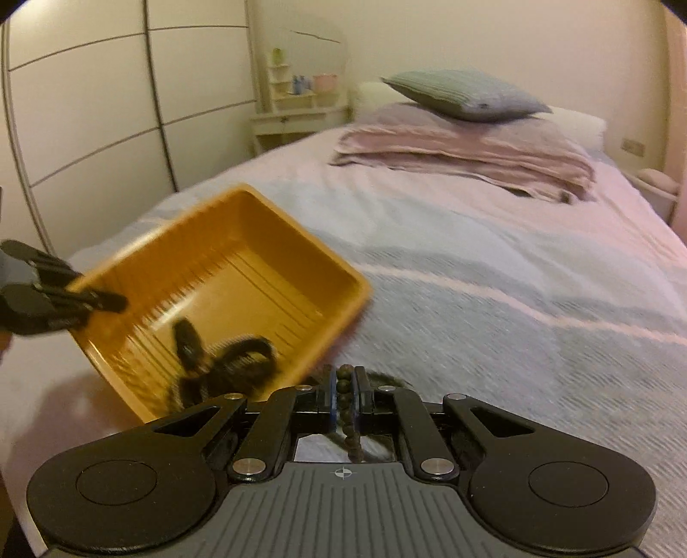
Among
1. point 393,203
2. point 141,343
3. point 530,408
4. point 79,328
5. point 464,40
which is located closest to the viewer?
point 79,328

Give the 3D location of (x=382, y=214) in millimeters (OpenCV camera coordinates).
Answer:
(76, -155, 579)

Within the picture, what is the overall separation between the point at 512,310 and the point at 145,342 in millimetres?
400

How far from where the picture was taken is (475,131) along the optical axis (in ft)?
2.35

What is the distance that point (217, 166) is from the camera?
73.94 inches

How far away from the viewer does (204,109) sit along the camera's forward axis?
64.01 inches

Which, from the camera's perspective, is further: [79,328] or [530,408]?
[530,408]

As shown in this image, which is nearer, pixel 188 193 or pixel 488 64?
pixel 188 193

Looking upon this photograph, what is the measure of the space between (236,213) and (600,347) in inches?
18.16

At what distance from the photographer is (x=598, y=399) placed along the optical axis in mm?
225

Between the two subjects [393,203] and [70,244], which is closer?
[393,203]

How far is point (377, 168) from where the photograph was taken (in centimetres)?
82.8

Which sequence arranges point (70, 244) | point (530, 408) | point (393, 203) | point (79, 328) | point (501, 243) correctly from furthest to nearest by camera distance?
point (70, 244) → point (393, 203) → point (501, 243) → point (530, 408) → point (79, 328)

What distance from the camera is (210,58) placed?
148.1 centimetres

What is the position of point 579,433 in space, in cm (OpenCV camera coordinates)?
(21.2, 12.1, 20.8)

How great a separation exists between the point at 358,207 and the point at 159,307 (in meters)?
0.42

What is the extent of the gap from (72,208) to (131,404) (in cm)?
156.9

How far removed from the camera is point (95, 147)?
1.11 m

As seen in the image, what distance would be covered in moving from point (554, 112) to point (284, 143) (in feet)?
5.70

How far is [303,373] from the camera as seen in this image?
27.5cm

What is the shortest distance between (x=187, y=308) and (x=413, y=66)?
1957 mm

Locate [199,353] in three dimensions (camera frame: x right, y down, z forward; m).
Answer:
(-0.123, 0.047, 0.256)

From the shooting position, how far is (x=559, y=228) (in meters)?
0.52
